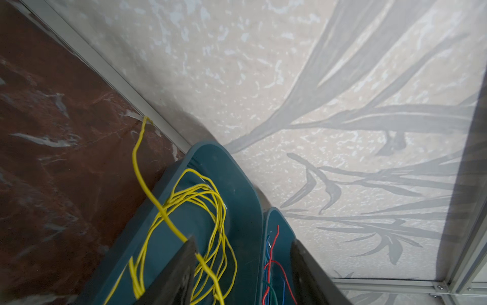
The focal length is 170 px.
How far to go forward till I'm level with the teal bin at (208, 159)?
Answer: About 143 mm along the axis.
Could you work out how far sideways the hand must move to line up with the teal bin at (208, 159)?
Answer: Roughly 44 mm left for the teal bin at (208, 159).
